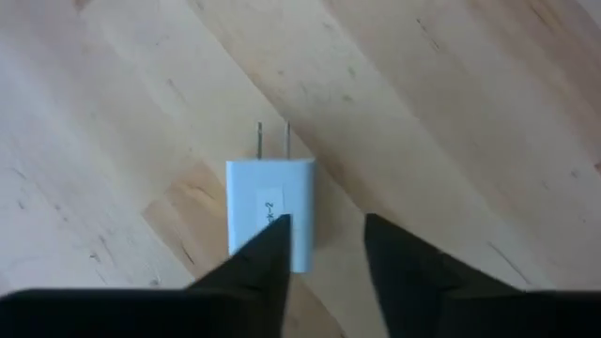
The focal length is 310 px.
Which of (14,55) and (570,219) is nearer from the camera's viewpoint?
(570,219)

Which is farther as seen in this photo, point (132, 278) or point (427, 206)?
point (132, 278)

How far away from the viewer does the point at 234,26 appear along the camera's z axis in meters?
0.136

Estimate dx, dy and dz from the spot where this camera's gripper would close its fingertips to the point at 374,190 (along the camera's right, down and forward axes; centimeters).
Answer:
(2.2, -1.1, 2.7)

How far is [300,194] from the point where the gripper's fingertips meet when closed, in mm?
17

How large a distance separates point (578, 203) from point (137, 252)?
8.04 inches

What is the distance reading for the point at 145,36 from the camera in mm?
141

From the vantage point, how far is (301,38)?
0.133m

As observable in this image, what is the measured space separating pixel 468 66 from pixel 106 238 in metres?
0.189

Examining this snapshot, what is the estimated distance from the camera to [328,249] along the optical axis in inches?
5.57

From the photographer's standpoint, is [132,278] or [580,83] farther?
[132,278]

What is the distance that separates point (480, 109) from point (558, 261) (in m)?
0.075

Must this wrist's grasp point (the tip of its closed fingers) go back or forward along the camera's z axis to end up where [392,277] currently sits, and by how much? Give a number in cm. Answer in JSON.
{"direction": "back", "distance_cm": 2.9}

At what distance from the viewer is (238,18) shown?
135 millimetres

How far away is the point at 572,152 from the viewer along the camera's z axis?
4.95 inches

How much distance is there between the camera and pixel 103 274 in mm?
156

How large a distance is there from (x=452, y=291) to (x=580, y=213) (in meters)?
0.115

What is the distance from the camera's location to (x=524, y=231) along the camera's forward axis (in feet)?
0.430

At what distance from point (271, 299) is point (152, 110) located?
0.380ft

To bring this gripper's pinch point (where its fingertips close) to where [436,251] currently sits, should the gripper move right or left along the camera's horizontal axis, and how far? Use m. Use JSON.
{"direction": "right", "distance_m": 0.023}

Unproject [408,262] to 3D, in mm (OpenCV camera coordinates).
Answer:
(25, 21, 71)

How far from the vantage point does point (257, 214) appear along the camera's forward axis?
120 millimetres

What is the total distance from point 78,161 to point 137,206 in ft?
0.124

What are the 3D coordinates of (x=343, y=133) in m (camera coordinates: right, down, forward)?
(0.018, -0.017, 0.135)

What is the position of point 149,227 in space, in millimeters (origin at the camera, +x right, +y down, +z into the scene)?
(-76, 28, 151)
